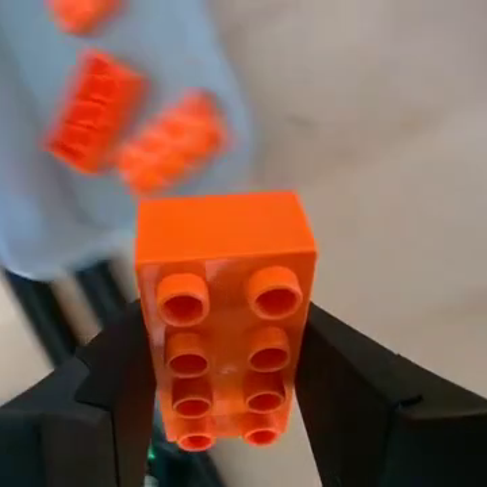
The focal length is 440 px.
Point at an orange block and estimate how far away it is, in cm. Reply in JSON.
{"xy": [225, 245], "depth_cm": 7.5}
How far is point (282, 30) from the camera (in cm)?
22.2
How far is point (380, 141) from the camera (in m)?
0.220
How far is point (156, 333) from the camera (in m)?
0.084
